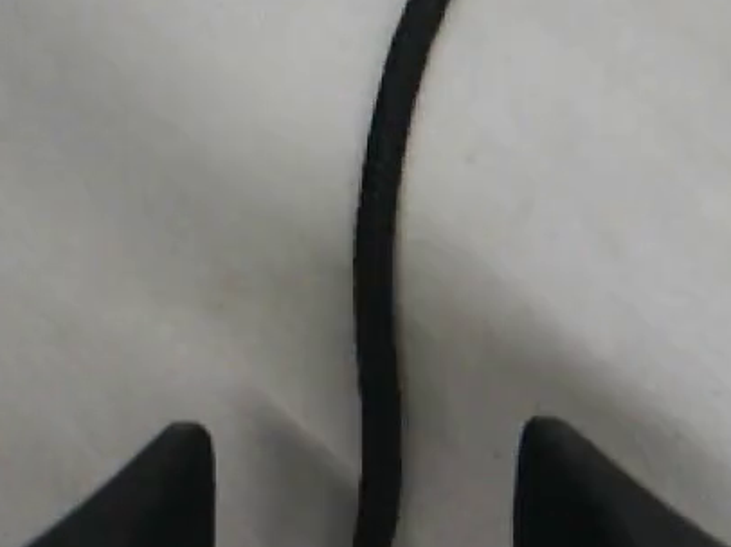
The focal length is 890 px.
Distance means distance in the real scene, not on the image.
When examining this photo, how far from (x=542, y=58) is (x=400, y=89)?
0.080 feet

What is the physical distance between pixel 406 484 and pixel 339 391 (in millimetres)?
20

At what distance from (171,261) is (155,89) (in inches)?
1.20

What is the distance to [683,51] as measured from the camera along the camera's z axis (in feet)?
0.490

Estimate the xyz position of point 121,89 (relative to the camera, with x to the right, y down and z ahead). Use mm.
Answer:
(-43, -33, 156)

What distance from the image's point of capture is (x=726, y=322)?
5.91 inches

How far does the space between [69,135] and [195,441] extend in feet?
0.249

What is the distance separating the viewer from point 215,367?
0.156m

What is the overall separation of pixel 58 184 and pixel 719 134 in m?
0.114

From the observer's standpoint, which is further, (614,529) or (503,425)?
(503,425)

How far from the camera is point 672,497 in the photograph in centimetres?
15.2

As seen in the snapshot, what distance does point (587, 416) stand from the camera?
152 mm

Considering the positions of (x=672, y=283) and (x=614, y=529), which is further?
(x=672, y=283)

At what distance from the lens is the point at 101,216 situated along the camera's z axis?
157 millimetres

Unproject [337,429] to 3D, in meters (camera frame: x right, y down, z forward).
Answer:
(-0.005, 0.027, 0.155)

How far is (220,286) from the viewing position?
0.511ft

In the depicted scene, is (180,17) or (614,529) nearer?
(614,529)

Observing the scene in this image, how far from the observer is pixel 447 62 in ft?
0.499

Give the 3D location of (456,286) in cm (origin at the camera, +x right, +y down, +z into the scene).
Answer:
(1.6, 0.2, 15.3)

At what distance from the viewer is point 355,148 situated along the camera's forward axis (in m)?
0.154

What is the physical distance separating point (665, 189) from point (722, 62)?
0.074 feet
